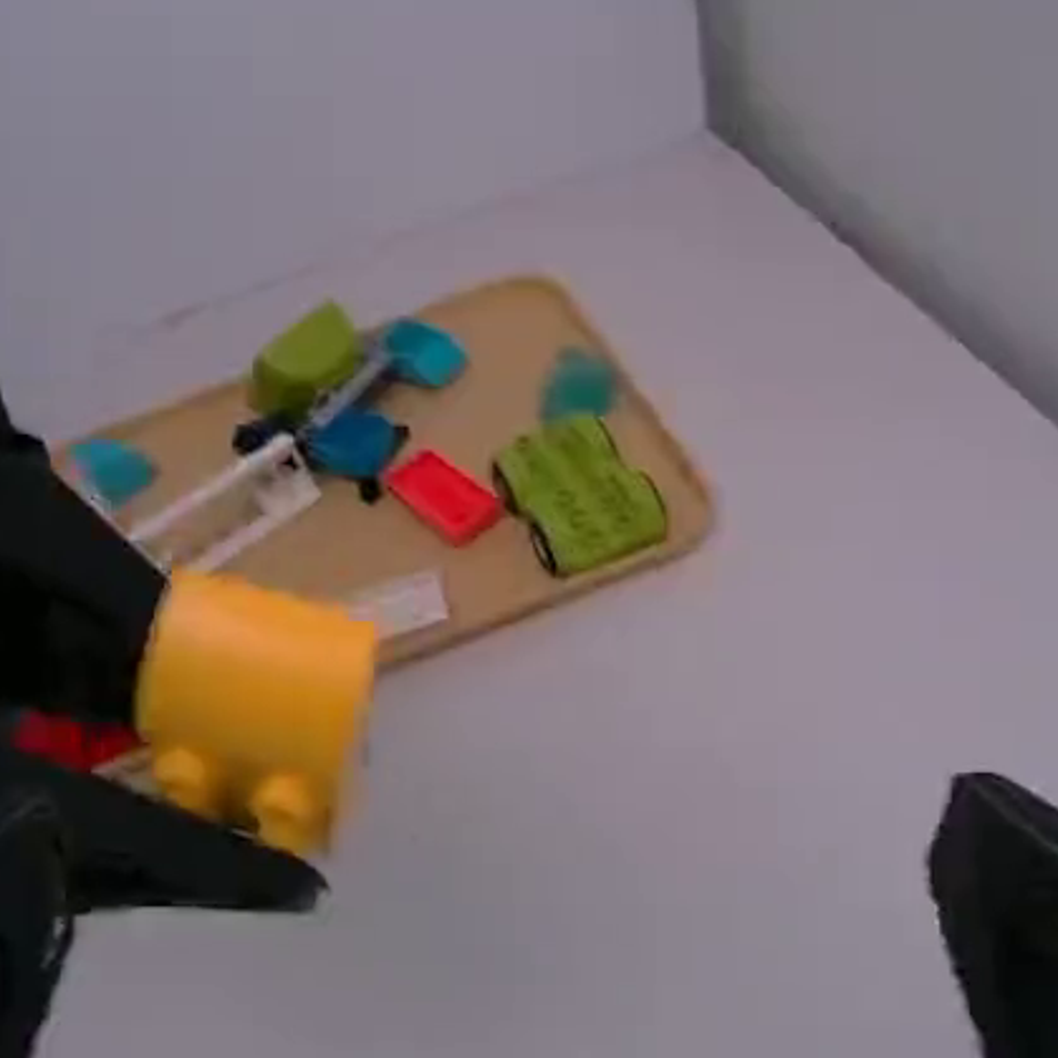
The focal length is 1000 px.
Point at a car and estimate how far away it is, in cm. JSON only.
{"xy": [592, 511], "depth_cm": 47.0}
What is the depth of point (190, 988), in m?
0.369
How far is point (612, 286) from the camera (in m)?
0.649
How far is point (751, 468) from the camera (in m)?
0.502
